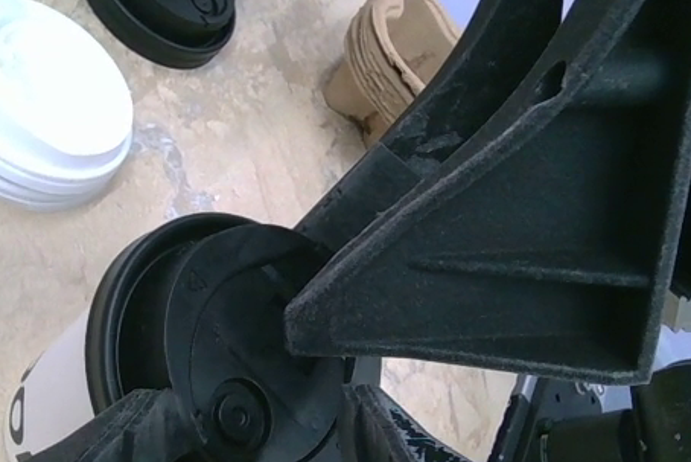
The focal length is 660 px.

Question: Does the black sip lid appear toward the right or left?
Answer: left

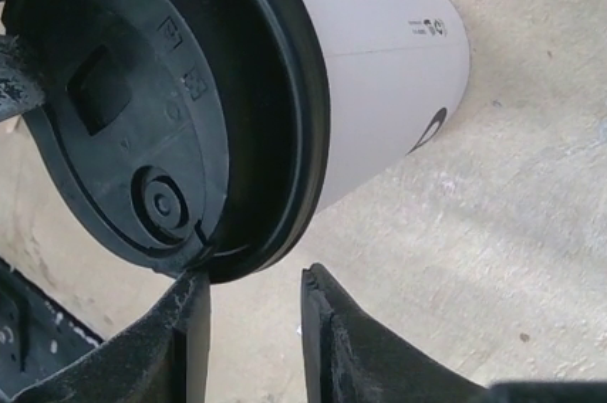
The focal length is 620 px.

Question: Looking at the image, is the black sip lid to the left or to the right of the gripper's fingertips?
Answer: left

